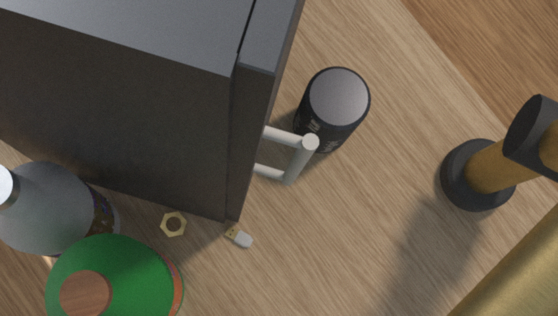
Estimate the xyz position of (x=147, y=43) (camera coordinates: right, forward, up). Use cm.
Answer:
(-4.4, 21.5, 3.8)

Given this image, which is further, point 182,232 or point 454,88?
point 454,88

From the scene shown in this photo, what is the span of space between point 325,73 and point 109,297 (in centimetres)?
32.8

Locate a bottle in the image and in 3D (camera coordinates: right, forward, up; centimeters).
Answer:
(50, 209), at (-17.3, 49.3, -3.9)

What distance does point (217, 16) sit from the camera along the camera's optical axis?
0.219 metres

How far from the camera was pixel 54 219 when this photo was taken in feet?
1.639

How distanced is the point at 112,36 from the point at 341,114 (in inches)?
17.14

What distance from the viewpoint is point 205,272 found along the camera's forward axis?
71.3 cm

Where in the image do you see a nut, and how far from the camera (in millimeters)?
[168, 218], 707 millimeters

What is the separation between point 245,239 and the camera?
0.717 meters

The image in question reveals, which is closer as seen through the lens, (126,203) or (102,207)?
(102,207)

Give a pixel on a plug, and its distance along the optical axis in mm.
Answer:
(239, 237), 716 mm

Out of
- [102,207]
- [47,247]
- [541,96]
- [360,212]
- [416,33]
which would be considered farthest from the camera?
[416,33]

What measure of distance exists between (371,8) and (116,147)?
462 mm

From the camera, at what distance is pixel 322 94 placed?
2.087 feet

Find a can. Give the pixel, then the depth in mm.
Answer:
(332, 107), 634 mm

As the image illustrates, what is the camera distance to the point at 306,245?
72.8 centimetres

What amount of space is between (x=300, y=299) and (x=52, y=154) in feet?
1.026

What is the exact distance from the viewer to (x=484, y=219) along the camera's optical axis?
75.2 cm

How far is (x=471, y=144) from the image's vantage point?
0.731 meters

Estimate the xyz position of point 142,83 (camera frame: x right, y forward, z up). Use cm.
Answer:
(-5.3, 25.4, 2.9)
